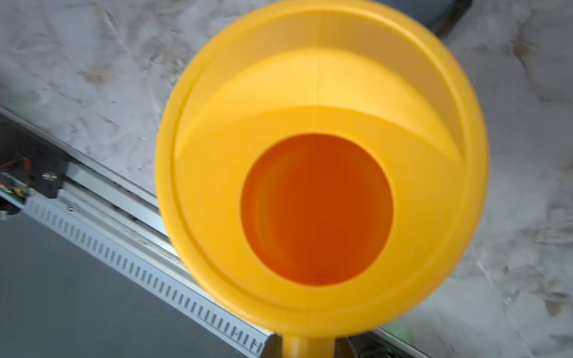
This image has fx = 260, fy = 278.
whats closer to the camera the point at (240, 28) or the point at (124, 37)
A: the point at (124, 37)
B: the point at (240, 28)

B

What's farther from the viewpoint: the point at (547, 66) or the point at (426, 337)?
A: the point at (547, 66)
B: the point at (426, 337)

B

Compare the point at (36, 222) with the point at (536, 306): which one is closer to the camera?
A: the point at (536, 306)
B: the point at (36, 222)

A

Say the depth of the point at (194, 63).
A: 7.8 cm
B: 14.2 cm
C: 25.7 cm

A

